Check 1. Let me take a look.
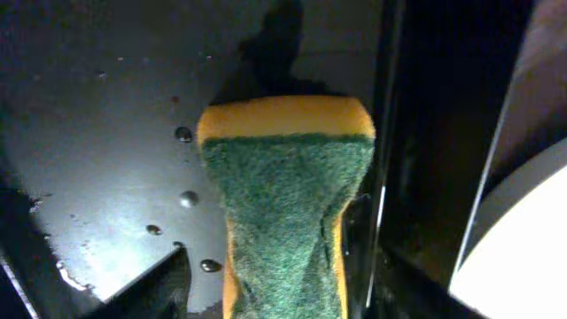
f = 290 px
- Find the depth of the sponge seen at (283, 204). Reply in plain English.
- In camera coordinates, the sponge seen at (283, 204) has a depth of 89 mm.
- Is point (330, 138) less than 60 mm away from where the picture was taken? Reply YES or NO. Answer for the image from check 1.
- NO
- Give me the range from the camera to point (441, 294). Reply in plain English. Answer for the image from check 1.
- The picture puts point (441, 294) at a depth of 63 mm.
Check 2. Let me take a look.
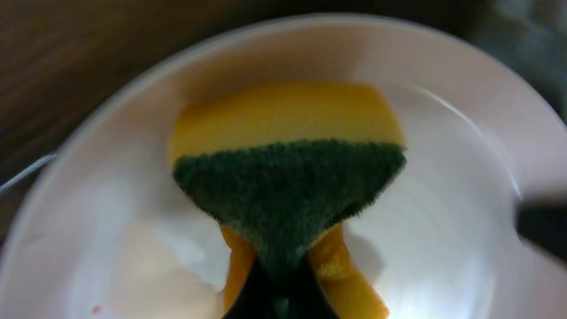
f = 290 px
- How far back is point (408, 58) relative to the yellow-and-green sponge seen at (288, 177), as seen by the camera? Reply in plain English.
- Compared with the yellow-and-green sponge seen at (288, 177), point (408, 58) is farther from the lens by 26 mm.
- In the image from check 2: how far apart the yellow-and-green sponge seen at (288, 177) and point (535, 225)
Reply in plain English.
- Measured in 3D, the distance from the yellow-and-green sponge seen at (288, 177) to point (535, 225) is 95 mm.
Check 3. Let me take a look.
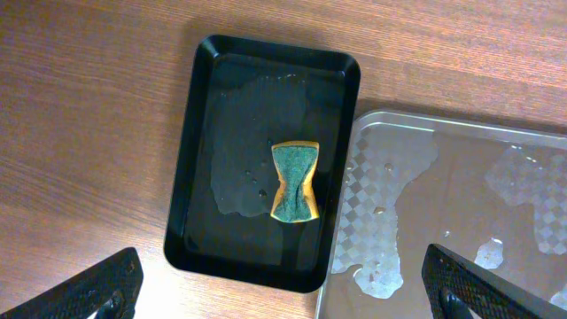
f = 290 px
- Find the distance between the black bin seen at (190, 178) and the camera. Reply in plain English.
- From the look of it, the black bin seen at (190, 178) is 357 mm from the camera.
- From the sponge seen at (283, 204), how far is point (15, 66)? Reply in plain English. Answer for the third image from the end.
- The vector from the sponge seen at (283, 204) to point (15, 66) has a length of 101 mm.
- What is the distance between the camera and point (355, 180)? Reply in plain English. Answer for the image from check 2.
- The distance from the camera to point (355, 180) is 74 mm.
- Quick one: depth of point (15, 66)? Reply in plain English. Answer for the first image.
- The picture puts point (15, 66) at a depth of 96 mm.
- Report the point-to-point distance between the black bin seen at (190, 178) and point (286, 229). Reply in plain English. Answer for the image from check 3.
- The vector from the black bin seen at (190, 178) to point (286, 229) has a length of 135 mm.
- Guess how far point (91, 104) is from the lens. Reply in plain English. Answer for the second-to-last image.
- The depth of point (91, 104) is 85 mm.
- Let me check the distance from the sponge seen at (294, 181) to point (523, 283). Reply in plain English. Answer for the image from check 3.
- The estimated distance from point (523, 283) to the sponge seen at (294, 181) is 305 mm.
